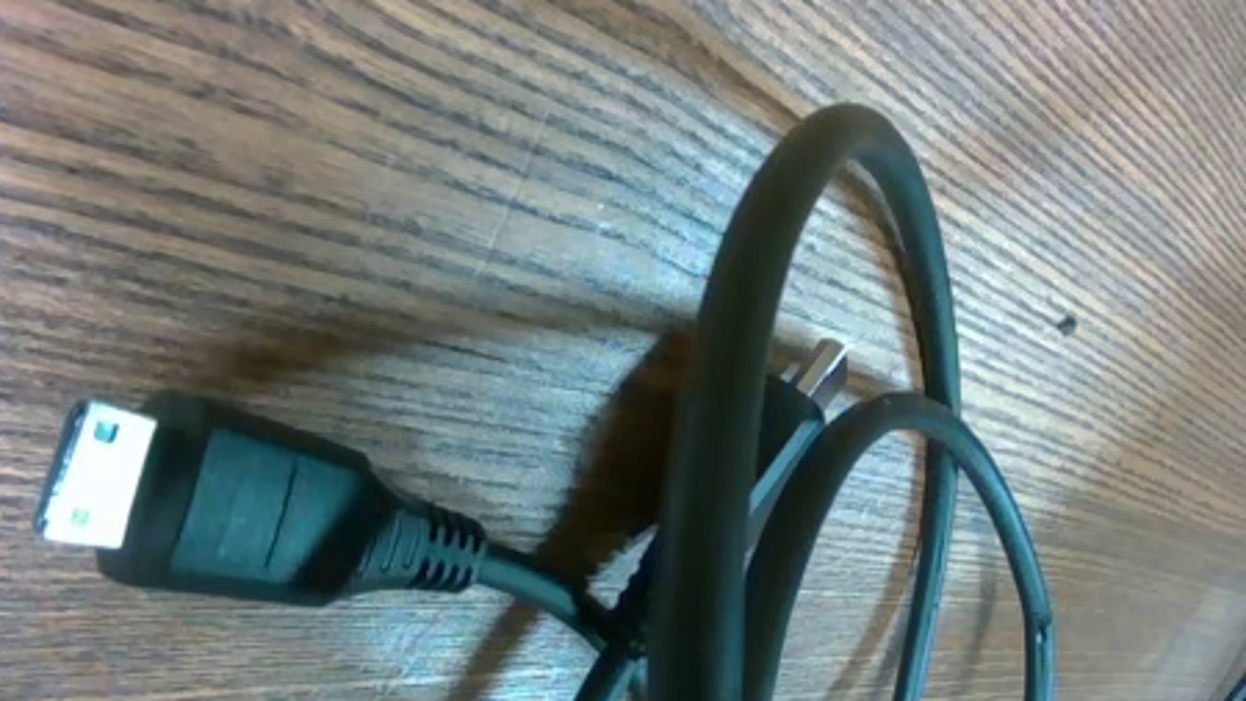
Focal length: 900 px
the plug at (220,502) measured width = 0.015 m.
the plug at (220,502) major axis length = 0.042 m.
